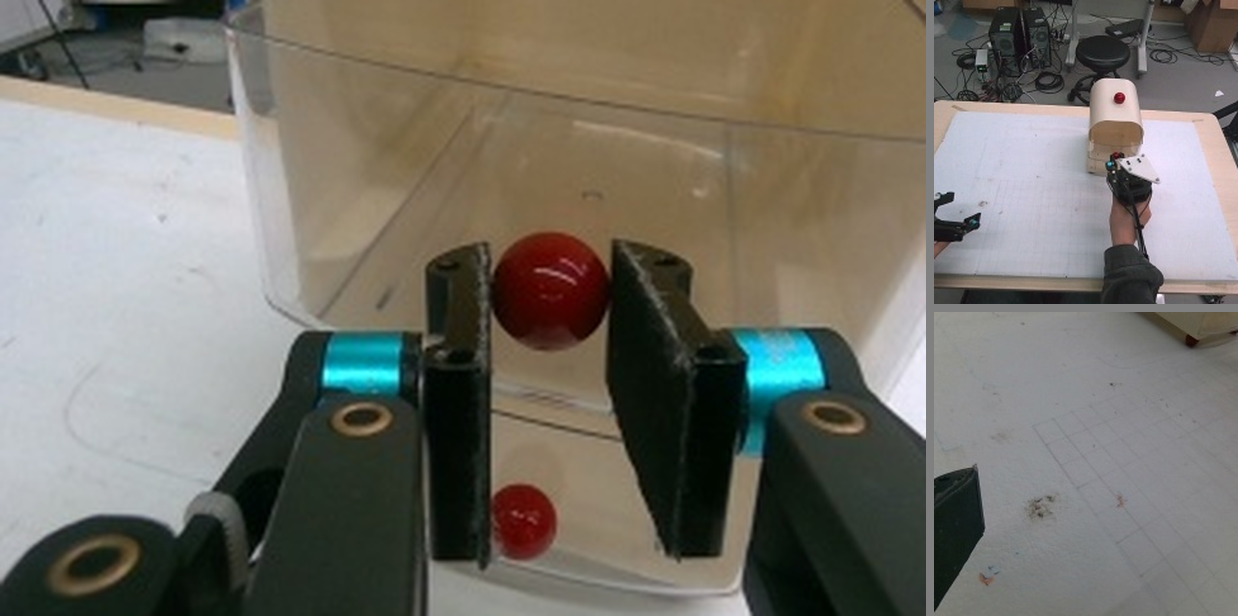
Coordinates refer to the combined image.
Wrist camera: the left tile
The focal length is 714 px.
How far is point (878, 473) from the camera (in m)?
0.060
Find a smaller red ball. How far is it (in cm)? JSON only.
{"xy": [525, 519], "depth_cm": 16.3}
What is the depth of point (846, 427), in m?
0.067
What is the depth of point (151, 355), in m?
0.282
